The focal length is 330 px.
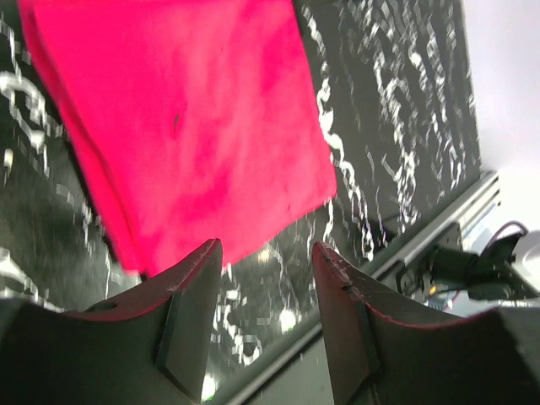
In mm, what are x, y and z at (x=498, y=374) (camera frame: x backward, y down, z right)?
(-35, 18, 24)

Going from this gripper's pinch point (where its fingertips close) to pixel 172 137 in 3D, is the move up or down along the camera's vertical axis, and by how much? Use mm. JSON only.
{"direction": "up", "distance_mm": 71}

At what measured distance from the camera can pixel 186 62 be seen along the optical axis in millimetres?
255

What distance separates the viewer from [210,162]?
0.27 m

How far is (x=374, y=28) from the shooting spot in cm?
42.9

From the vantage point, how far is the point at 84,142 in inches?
8.65

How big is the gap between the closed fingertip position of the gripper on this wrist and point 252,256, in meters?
0.19

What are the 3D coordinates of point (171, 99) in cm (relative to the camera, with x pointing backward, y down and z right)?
(-25.1, -8.1, -7.6)

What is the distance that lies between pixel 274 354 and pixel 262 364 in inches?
0.68

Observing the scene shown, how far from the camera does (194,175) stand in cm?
26.2

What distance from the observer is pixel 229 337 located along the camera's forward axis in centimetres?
32.4

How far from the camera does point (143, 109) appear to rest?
0.786ft

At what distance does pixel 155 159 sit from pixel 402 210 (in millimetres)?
380

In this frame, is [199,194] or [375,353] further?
[199,194]

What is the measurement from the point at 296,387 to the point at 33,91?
382mm

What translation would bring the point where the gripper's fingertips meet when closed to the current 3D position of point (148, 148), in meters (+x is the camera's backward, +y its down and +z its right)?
(-0.090, -0.061, -0.088)

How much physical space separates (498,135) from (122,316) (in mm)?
799

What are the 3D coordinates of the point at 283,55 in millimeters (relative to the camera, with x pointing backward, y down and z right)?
(-315, -144, 11)

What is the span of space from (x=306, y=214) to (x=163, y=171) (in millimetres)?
182

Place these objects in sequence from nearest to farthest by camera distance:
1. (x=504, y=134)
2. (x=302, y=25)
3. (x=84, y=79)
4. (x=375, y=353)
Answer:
(x=375, y=353), (x=84, y=79), (x=302, y=25), (x=504, y=134)

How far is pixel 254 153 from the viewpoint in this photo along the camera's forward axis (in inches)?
11.68

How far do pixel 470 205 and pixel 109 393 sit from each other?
71.4 centimetres

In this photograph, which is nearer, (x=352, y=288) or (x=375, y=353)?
(x=375, y=353)

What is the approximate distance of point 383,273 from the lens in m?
0.48

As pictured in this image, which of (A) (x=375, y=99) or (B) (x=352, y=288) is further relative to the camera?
(A) (x=375, y=99)

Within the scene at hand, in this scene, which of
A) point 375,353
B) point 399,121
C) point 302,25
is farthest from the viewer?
point 399,121

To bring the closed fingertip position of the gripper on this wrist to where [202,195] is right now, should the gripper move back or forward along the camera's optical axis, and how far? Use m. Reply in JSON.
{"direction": "forward", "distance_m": 0.118}
